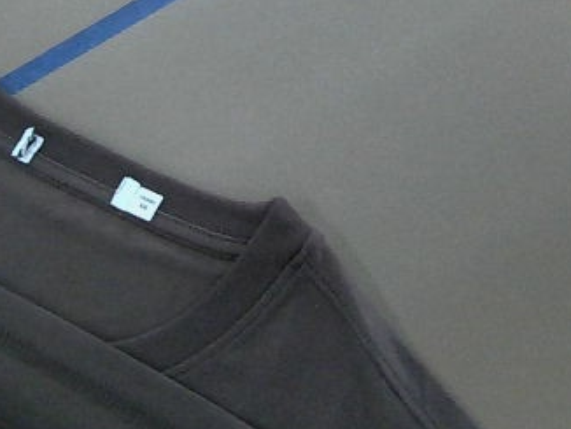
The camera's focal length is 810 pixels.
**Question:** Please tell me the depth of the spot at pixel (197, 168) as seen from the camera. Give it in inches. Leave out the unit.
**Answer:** 13.0

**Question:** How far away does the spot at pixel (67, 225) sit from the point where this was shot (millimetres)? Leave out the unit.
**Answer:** 330

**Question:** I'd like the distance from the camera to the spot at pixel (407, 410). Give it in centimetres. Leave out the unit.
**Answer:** 31.2

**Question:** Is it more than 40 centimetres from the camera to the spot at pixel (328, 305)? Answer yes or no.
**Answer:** No

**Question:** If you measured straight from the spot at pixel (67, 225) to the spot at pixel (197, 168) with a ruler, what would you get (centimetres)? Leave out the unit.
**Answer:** 5.8

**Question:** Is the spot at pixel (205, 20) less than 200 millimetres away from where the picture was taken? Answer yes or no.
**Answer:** No

